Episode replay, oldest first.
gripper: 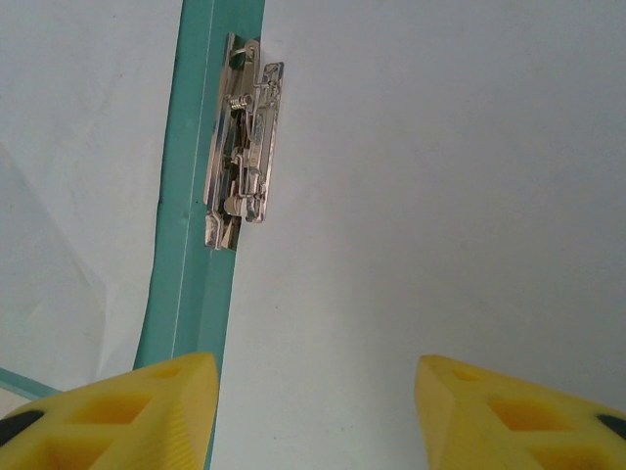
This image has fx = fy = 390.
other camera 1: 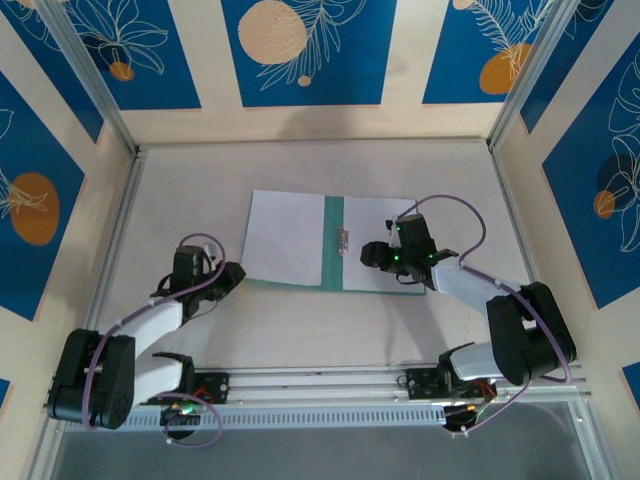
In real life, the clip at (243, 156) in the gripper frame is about 9.6 cm long.
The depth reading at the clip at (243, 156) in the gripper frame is 17.5 cm.
